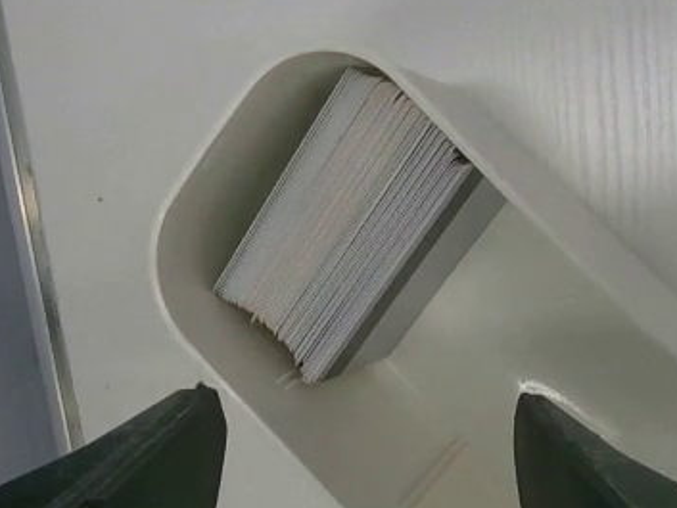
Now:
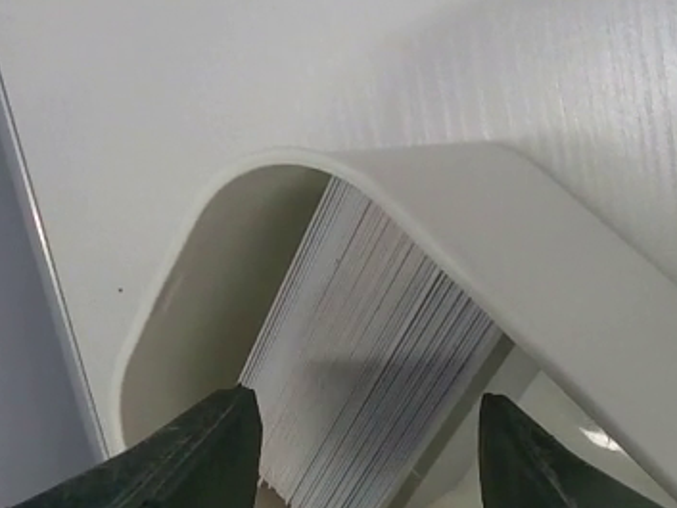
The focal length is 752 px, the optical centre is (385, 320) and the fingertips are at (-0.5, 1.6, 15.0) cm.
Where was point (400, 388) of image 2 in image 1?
[378, 233]
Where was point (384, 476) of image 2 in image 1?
[355, 308]
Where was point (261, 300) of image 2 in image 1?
[268, 177]
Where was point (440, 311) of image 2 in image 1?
[418, 167]
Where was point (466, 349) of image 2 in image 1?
[434, 196]
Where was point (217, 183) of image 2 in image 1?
[265, 67]
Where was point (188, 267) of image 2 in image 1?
[223, 143]
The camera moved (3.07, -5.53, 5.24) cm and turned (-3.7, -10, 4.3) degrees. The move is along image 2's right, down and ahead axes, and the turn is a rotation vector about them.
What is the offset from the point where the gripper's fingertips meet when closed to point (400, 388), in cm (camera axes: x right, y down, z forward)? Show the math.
Match in image 1: (378, 233)
Lens distortion: small
Corrected for the turn = (378, 233) rotated by (3.7, 10, -4.3) degrees = (502, 178)
Disparity in y = 178 - 388 = -210 px
Pixels from centre = 178 - 320 = -142 px
Depth = (focal length * move down - pixels from centre * move ahead) / disparity = (752 * (-5.53) - (-142) * 5.24) / (-210) = (-4158.56 - (-744.08)) / (-210) = -3414.48 / (-210) = 16.3 cm
Right of the camera = (x - centre x) * depth / focal length = (400 - 385) * 16.3 / 752 = 0.3 cm
Down from the camera = (y - centre y) * depth / focal length = (388 - 320) * 16.3 / 752 = 1.5 cm
From the fingertips = (right, down, depth) - fingertips = (0.3, 1.5, 16.3) - (-0.5, 1.6, 15.0) = (0.8, -0.1, 1.3) cm
Between the fingers? maybe
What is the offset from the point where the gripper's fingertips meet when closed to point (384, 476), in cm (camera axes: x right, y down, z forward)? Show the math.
Match in image 1: (355, 308)
Lens distortion: small
Corrected for the turn = (355, 308) rotated by (3.7, 10, -4.3) degrees = (484, 256)
Disparity in y = 256 - 476 = -220 px
Pixels from centre = 256 - 320 = -64 px
Depth = (focal length * move down - pixels from centre * move ahead) / disparity = (752 * (-5.53) - (-64) * 5.24) / (-220) = (-4158.56 - (-335.36)) / (-220) = -3823.2 / (-220) = 17.4 cm
Right of the camera = (x - centre x) * depth / focal length = (384 - 385) * 17.4 / 752 = 0.0 cm
Down from the camera = (y - centre y) * depth / focal length = (476 - 320) * 17.4 / 752 = 3.6 cm
From the fingertips = (right, down, depth) - fingertips = (0.0, 3.6, 17.4) - (-0.5, 1.6, 15.0) = (0.5, 2.0, 2.4) cm
Between the fingers? no
